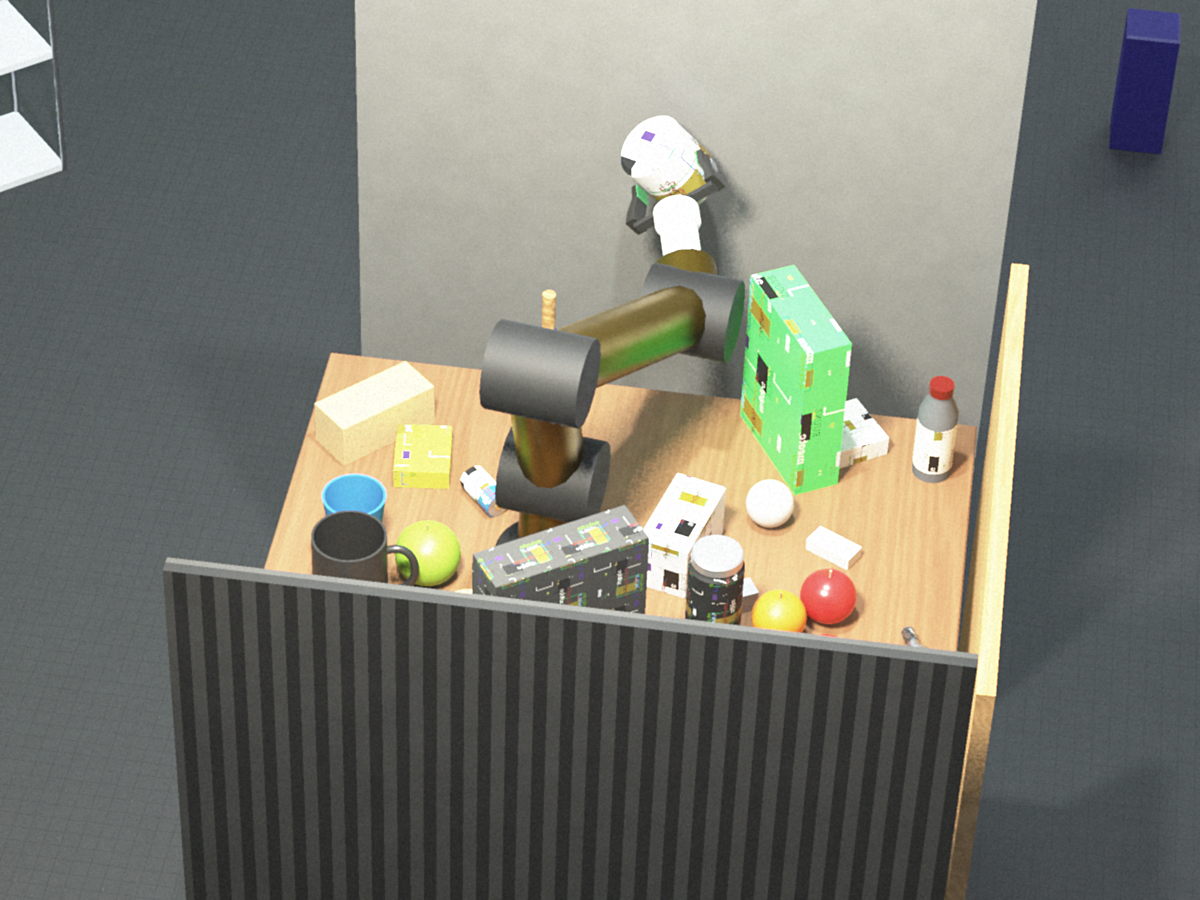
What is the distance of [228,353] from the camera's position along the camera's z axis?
5746 mm

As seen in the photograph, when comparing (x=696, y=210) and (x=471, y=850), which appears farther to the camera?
(x=696, y=210)

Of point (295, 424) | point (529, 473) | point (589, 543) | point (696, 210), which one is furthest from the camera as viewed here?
point (295, 424)

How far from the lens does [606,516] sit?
3.781 meters

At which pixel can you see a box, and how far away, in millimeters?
(795,379), 4171 millimeters

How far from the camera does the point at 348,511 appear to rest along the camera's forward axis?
406.1 centimetres

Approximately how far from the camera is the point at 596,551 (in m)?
3.739

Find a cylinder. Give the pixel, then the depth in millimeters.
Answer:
(548, 309), 4273 millimeters

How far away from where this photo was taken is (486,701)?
3.669 meters

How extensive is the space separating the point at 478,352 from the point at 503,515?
55.0 centimetres

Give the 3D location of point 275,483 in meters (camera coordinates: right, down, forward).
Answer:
(-0.509, 0.053, 5.512)

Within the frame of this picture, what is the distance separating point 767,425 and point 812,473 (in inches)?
3.49

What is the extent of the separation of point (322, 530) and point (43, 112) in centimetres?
237.3

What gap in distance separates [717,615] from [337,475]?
0.550 meters

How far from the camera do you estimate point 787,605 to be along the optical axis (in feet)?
13.247

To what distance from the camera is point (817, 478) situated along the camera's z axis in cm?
426.1

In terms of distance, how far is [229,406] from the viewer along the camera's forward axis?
222.33 inches

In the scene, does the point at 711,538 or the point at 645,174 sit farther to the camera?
the point at 645,174

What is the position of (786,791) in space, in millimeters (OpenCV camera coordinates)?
(196, 359, 3695)
